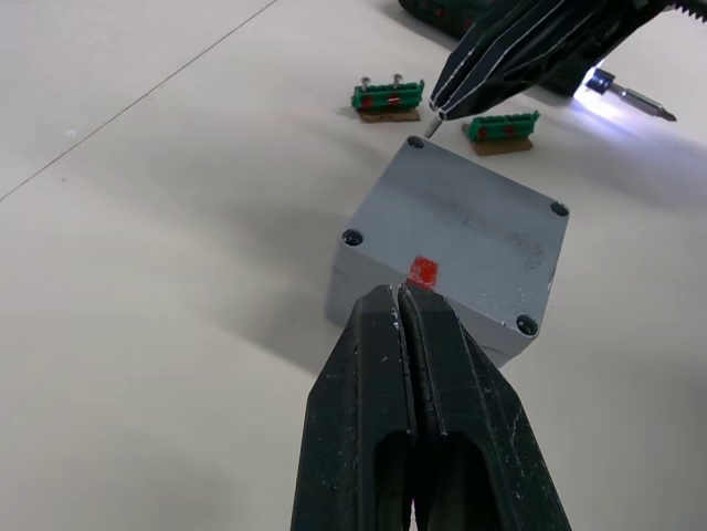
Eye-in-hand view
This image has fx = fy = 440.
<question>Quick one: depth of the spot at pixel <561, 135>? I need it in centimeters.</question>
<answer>31.2</answer>
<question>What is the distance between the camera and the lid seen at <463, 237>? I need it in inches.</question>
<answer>6.5</answer>
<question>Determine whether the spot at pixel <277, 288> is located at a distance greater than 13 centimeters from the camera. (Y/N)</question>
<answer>Y</answer>
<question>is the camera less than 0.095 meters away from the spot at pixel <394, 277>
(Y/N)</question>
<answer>N</answer>
